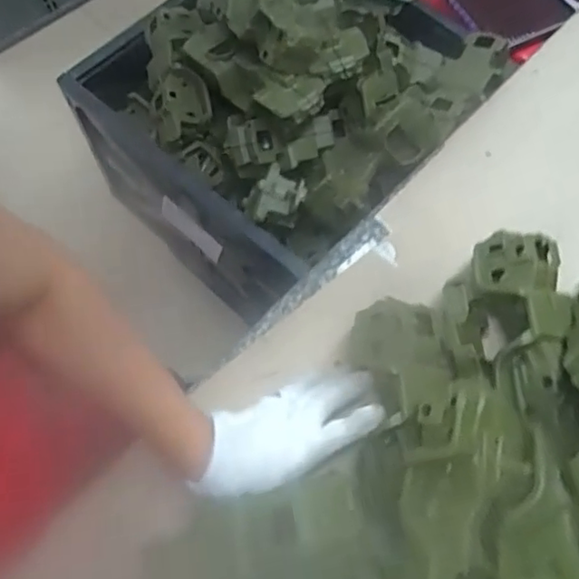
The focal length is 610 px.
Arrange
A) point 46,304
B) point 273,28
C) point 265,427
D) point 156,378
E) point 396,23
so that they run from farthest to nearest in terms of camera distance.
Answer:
point 396,23 > point 273,28 > point 265,427 > point 156,378 > point 46,304

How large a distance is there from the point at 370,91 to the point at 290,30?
136mm

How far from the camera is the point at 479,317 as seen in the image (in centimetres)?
58.8

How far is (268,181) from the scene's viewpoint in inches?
26.51

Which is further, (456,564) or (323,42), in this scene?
(323,42)

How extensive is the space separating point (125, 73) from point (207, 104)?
0.479 ft

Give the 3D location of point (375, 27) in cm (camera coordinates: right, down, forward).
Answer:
(10.7, -32.5, 71.5)

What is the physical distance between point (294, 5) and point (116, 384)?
0.422m

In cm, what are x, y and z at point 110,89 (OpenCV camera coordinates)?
(-23.8, -26.9, 78.3)

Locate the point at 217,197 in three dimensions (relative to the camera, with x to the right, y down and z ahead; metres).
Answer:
(-0.082, -0.108, 0.693)

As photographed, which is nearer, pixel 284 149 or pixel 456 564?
pixel 456 564

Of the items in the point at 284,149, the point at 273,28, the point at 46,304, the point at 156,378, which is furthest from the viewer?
the point at 284,149

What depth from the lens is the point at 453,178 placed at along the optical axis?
65.0 cm

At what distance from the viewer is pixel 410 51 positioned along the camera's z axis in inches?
30.60

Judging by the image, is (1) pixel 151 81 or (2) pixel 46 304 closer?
(2) pixel 46 304

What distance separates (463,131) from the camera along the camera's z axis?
655 millimetres

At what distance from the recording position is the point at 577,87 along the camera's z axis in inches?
25.88

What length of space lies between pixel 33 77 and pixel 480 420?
60.84 inches

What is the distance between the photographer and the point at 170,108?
2.280 feet

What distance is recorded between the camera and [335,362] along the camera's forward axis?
59.3 centimetres

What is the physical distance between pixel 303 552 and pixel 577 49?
1.953 ft

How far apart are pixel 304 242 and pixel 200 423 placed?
33.0 cm

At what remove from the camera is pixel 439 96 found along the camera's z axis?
704 mm
